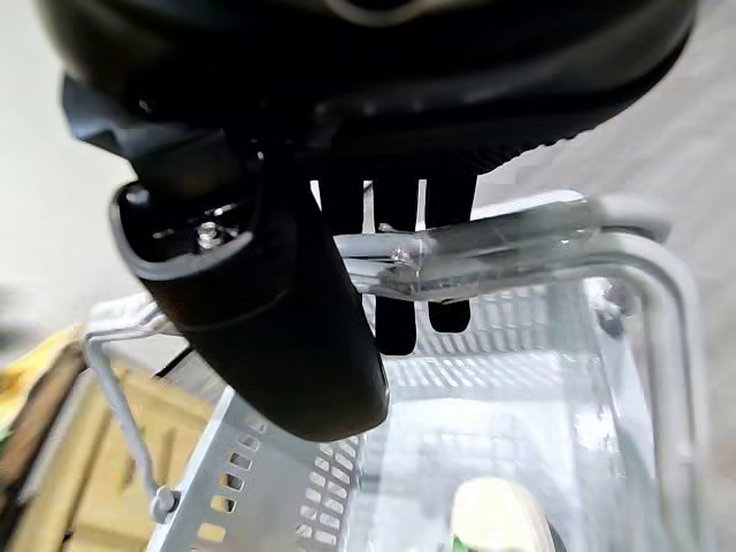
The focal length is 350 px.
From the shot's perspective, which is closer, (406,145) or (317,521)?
(406,145)

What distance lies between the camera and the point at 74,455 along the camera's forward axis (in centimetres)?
75.1

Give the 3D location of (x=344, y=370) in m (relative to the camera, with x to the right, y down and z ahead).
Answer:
(-0.005, 0.017, 0.071)

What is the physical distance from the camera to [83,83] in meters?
0.047

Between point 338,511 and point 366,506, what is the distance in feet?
0.085

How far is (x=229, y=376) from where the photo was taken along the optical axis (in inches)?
2.59

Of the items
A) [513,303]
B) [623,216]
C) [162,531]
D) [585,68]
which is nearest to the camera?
[585,68]

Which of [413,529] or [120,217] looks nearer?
[120,217]

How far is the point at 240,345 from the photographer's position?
0.061m

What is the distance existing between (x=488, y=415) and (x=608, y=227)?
293 mm

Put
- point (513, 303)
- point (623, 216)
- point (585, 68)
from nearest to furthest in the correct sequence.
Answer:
point (585, 68) → point (623, 216) → point (513, 303)

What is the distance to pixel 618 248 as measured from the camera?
0.092m

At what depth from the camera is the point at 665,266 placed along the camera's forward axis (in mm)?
93

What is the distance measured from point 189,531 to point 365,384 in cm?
23.0

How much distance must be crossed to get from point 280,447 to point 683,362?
0.270 meters

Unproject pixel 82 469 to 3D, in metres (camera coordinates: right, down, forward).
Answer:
(-0.616, 0.395, 0.747)

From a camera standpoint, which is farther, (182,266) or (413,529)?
(413,529)

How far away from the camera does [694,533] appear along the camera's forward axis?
0.373ft

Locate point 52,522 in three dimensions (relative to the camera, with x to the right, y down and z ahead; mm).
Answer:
(-577, 432, 624)

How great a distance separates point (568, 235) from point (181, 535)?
27.6 centimetres

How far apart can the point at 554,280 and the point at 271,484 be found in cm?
26.4

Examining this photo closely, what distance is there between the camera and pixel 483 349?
0.374 metres

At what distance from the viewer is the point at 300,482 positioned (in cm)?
29.0
